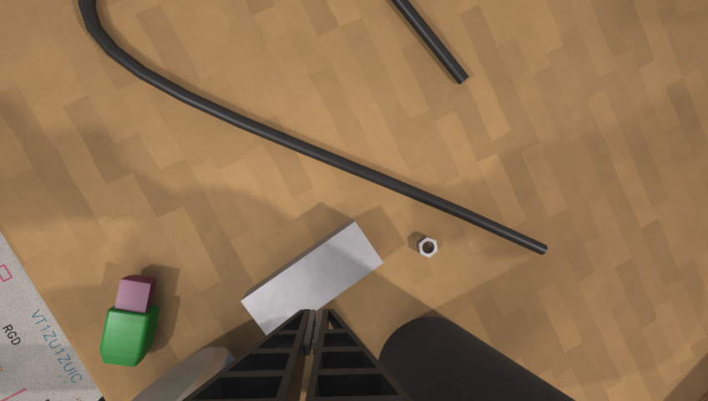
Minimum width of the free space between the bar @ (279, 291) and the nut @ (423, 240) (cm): 2.2 cm
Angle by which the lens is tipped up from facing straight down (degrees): 7 degrees
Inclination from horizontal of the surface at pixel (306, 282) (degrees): 0 degrees
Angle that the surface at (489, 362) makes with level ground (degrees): 83 degrees
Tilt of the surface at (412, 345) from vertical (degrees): 7 degrees
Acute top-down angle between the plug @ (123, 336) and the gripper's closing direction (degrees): 76 degrees
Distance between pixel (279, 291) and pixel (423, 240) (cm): 7.8 cm
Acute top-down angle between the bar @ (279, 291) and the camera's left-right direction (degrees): 34 degrees
